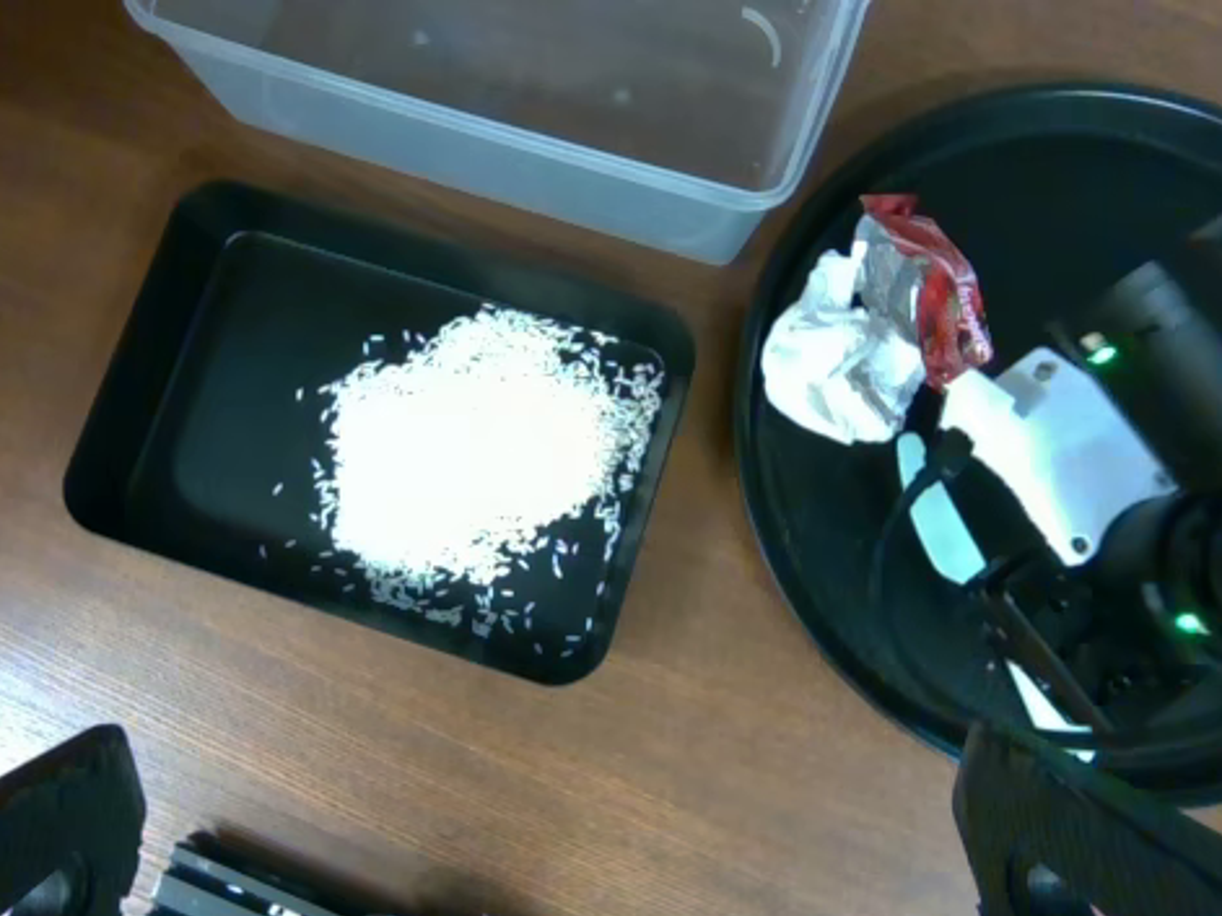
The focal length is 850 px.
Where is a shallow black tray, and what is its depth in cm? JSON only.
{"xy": [284, 276], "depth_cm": 45.0}
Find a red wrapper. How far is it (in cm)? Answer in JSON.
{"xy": [953, 338], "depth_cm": 39.6}
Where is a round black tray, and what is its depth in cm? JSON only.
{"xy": [1067, 177], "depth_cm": 44.8}
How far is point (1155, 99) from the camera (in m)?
0.434
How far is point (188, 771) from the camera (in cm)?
40.7
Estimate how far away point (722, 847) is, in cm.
39.8
